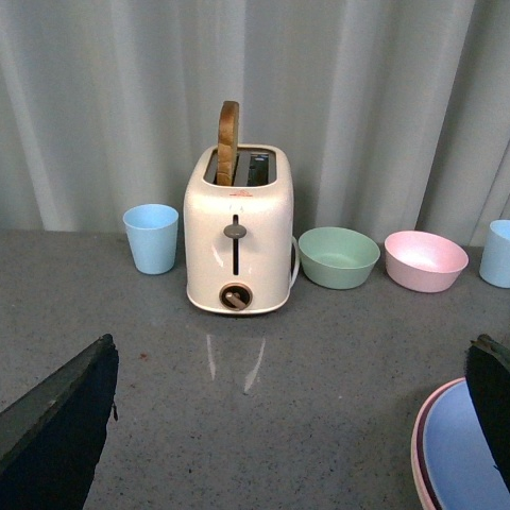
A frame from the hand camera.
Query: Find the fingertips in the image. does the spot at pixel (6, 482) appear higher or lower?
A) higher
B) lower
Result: B
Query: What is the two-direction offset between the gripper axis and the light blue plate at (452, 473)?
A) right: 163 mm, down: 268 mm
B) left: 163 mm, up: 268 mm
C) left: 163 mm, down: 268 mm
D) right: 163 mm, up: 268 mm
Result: A
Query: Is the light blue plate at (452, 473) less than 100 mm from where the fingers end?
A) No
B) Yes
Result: A
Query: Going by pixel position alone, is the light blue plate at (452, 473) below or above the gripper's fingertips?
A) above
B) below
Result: B
